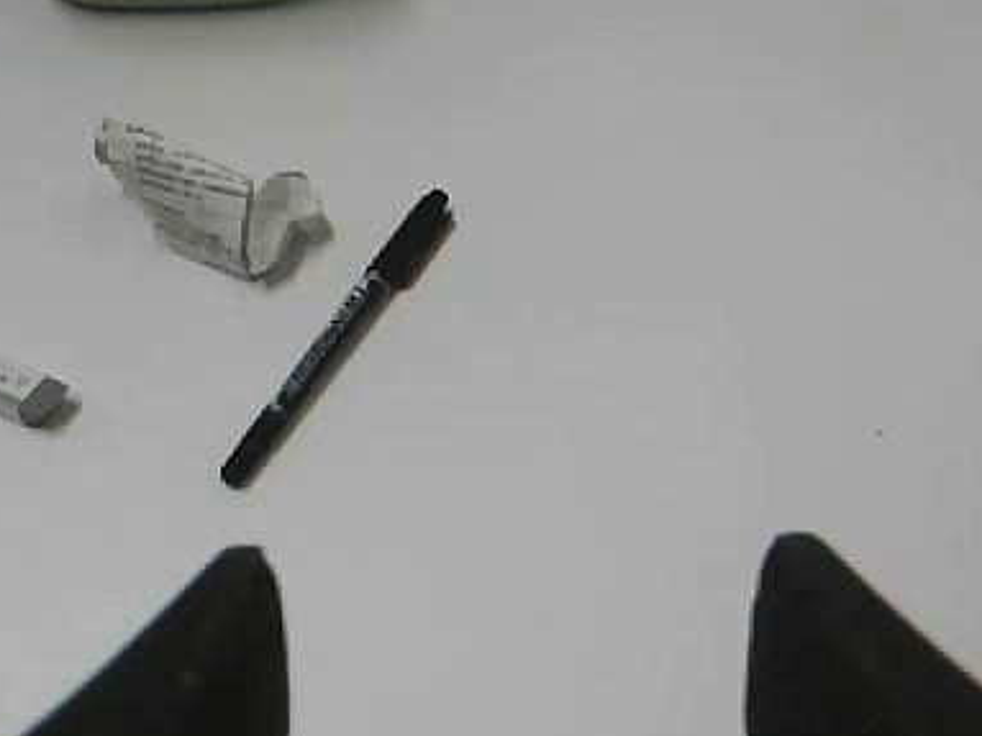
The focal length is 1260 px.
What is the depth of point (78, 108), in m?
0.494
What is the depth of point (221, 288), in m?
0.440
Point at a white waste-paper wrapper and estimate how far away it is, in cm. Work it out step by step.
Position in the image: (229, 221)
Edge pixels: (119, 178), (315, 238)
Apparent span = √((315 − 119)² + (238 − 178)²) = 205 px
Actual span ≈ 7.0 cm
Distance = focal length × actual span / apparent span = 1260 × 7.0 / 205 = 43.0 cm
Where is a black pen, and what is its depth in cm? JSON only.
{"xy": [393, 270], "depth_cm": 43.7}
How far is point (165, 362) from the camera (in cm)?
41.9
